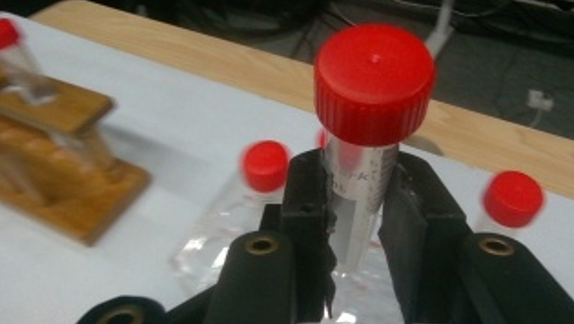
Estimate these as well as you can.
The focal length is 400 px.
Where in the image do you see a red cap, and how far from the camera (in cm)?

[372, 82], 5 centimeters

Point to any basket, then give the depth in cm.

Not in this picture.

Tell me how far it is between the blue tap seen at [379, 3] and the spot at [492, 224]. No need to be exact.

Not in view.

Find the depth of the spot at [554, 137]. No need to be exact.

Roughly 36 centimeters.

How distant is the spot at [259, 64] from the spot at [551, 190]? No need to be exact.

Roughly 33 centimeters.

